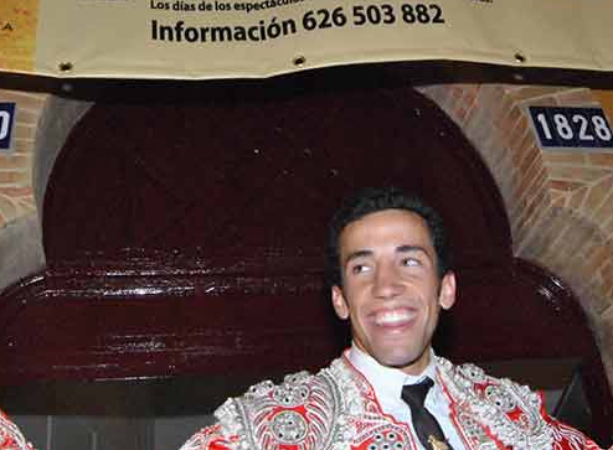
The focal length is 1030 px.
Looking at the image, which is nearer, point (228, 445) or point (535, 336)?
point (228, 445)

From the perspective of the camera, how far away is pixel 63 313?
3.47m

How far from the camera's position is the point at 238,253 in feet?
12.0

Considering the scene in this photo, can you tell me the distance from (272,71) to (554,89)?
1373mm

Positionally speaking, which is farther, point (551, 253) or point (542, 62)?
point (551, 253)

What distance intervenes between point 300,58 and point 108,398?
3.40m

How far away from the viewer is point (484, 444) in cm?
233

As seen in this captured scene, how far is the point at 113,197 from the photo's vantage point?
3726 millimetres

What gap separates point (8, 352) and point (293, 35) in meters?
1.40

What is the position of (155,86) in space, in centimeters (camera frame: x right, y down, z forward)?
(-59, -54, 404)

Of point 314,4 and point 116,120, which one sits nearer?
point 314,4

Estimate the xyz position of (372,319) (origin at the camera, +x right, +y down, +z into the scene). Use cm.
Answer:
(15, 22, 239)

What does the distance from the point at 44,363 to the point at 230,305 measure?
0.65 m

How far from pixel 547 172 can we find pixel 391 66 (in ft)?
2.92

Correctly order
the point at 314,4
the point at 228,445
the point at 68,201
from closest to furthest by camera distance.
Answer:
the point at 228,445 < the point at 314,4 < the point at 68,201

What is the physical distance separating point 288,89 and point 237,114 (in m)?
0.24

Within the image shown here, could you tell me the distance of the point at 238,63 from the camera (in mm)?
3014

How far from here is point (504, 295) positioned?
147 inches

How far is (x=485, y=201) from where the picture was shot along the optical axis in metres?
3.94

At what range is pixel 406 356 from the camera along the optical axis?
7.75ft

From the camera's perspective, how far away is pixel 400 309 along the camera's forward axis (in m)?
2.38

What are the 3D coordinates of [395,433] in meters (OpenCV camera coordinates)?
(0.19, 0.46, 2.26)

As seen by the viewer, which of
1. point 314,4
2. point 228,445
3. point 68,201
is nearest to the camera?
point 228,445
